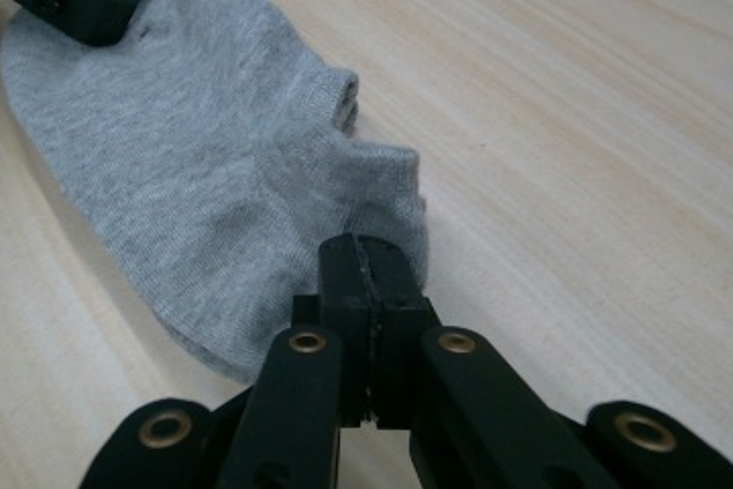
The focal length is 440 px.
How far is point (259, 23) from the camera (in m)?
0.137
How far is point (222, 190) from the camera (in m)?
0.115
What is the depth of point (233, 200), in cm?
11.1
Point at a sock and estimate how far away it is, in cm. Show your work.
Position in the image: (210, 204)
Opposite edges: (102, 240), (329, 65)
Apparent size = sqrt((329 - 102)^2 + (240 - 65)^2) = 287 px
True size: about 7.9 cm
Depth = focal length * true size / apparent size = 440 * 7.9 / 287 = 12.1 cm
